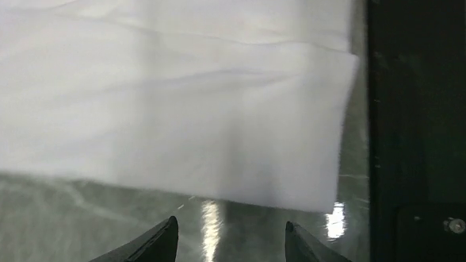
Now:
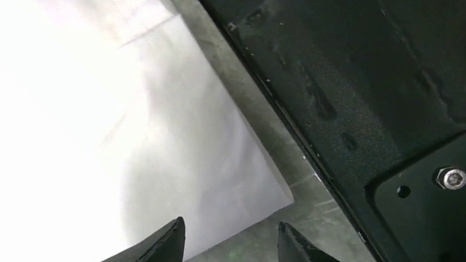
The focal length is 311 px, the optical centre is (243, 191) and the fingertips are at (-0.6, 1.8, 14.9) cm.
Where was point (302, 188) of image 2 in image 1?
[352, 181]
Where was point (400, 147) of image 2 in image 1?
[429, 192]
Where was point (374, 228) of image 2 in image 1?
[383, 237]
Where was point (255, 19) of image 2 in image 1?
[393, 60]
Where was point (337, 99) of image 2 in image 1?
[409, 140]
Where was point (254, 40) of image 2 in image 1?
[383, 70]
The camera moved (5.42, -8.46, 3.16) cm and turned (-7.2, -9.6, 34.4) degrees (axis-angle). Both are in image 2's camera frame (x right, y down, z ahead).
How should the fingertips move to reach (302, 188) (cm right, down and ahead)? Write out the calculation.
Match in image 1: (352, 181)
Lens distortion: small
Without the rotation = (352, 181) rotated by (7.2, 9.6, -34.4) degrees = (375, 59)
Disparity in y = 59 - 188 = -129 px
Pixels from centre = 59 - 191 = -132 px
Depth = (focal length · move down - pixels from centre · move ahead) / disparity = (311 · (-8.46) - (-132) · 3.16) / (-129) = (-2631.06 - (-417.12)) / (-129) = -2213.94 / (-129) = 17.2 cm
Right of the camera = (x - centre x) · depth / focal length = (302 - 243) · 17.2 / 311 = 3.3 cm
Down from the camera = (y - centre y) · depth / focal length = (188 - 191) · 17.2 / 311 = -0.2 cm
Offset = (right, down, depth) - fingertips = (3.3, -0.2, 17.2) - (-0.6, 1.8, 14.9) = (3.9, -2.0, 2.3) cm
Would the fingertips close on that exact spot? no
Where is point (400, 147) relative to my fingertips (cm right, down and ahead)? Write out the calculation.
Match in image 1: (429, 192)
Lens distortion: small
Without the rotation = (429, 192) rotated by (7.2, 9.6, -34.4) degrees = (462, 14)
Disparity in y = 14 - 147 = -133 px
Pixels from centre = 14 - 191 = -177 px
Depth = (focal length · move down - pixels from centre · move ahead) / disparity = (311 · (-8.46) - (-177) · 3.16) / (-133) = (-2631.06 - (-559.32)) / (-133) = -2071.74 / (-133) = 15.6 cm
Right of the camera = (x - centre x) · depth / focal length = (400 - 243) · 15.6 / 311 = 7.9 cm
Down from the camera = (y - centre y) · depth / focal length = (147 - 191) · 15.6 / 311 = -2.2 cm
Offset = (right, down, depth) - fingertips = (7.9, -2.2, 15.6) - (-0.6, 1.8, 14.9) = (8.5, -4.0, 0.7) cm
Would the fingertips close on that exact spot? no
